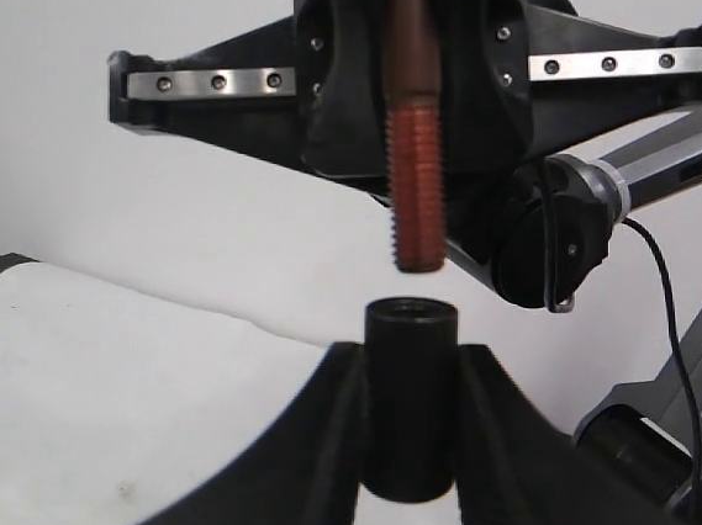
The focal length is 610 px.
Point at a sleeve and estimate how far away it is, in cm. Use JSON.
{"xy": [411, 396], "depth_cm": 10.4}
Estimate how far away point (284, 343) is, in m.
0.759
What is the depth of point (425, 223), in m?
0.099
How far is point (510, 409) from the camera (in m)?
0.089
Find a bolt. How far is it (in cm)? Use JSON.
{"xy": [411, 132], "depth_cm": 9.8}
